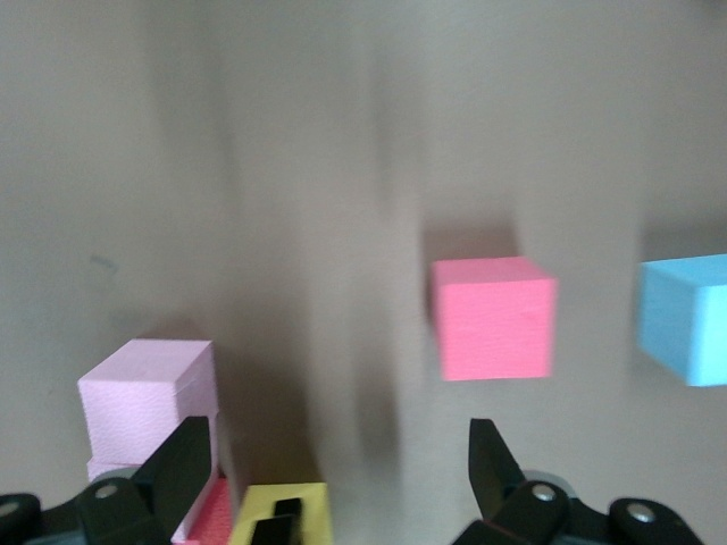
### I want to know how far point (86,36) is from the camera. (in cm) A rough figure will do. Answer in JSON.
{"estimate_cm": 27}

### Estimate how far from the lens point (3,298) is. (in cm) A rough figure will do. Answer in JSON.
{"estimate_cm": 32}

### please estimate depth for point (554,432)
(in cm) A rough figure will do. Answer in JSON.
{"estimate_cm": 33}

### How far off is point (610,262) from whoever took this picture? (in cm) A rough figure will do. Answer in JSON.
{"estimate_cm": 29}

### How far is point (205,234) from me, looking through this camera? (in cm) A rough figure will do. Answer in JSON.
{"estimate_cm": 30}

